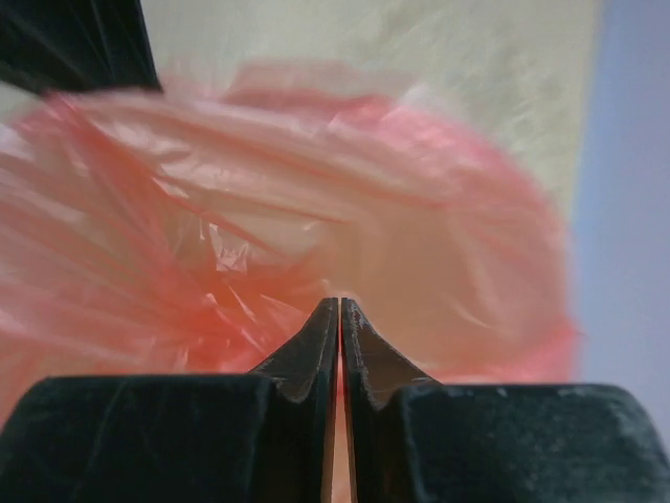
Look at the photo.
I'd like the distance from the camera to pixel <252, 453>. 1.2 in.
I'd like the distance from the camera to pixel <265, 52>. 15.2 in.
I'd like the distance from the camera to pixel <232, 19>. 14.7 in.
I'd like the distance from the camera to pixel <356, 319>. 4.7 in.
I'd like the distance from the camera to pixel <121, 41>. 6.8 in.
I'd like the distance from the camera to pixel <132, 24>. 6.9 in.
